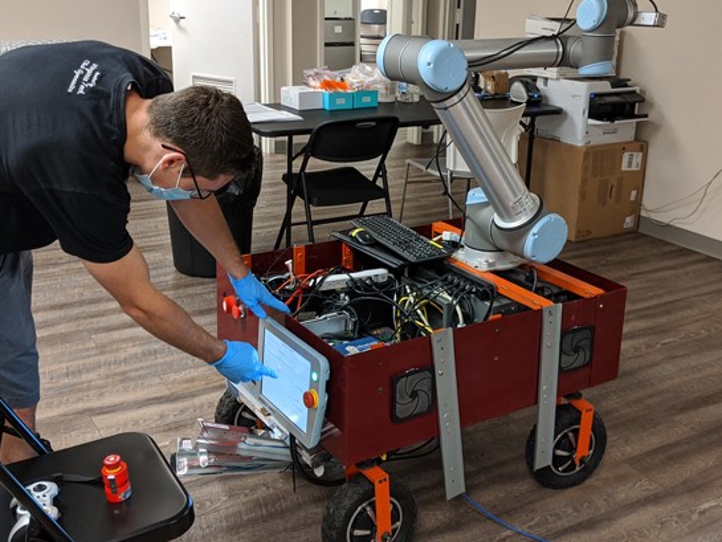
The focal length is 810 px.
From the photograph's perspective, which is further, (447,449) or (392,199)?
(392,199)

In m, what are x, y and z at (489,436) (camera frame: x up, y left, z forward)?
(-0.57, -0.44, 2.80)

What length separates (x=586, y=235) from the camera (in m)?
4.81

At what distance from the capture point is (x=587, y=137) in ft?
15.2

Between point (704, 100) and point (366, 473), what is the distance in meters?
3.39

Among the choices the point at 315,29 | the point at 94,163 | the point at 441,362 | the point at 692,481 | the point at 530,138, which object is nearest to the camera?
the point at 94,163

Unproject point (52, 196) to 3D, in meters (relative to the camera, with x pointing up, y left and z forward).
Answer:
(0.15, 0.61, 1.57)

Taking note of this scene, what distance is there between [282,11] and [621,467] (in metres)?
4.77

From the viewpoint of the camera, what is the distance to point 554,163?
4800 millimetres

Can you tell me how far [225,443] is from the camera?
2317 mm

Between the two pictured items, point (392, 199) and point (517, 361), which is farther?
point (392, 199)

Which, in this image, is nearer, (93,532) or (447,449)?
(93,532)

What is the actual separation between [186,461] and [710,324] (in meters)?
2.55

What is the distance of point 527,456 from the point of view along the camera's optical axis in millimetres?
2483

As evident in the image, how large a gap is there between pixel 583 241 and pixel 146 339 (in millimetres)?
2657

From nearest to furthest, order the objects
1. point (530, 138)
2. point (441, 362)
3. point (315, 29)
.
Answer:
point (441, 362) < point (530, 138) < point (315, 29)

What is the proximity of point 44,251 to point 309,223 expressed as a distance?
1609 mm

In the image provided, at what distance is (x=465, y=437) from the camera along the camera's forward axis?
279 cm

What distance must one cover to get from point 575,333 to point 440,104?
76 centimetres

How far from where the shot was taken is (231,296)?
91.2 inches

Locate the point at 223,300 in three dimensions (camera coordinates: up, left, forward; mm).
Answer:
(-85, 406, 2371)

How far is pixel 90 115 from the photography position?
62.7 inches

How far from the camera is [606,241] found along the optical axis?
4.80 m
